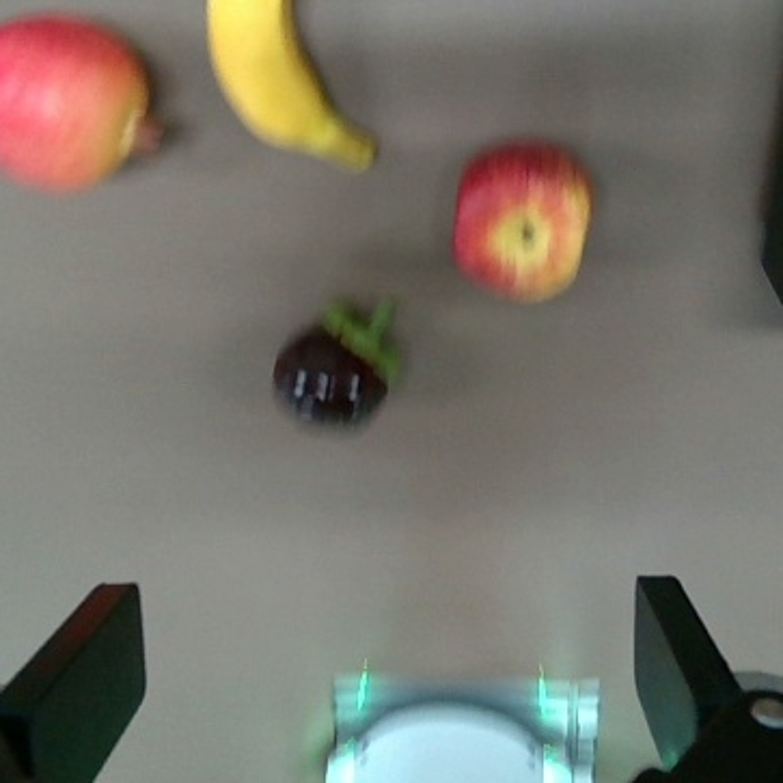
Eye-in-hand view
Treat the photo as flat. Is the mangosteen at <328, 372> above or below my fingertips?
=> above
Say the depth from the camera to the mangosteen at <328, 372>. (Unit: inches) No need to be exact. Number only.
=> 17
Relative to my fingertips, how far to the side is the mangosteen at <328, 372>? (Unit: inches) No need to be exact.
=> left 2
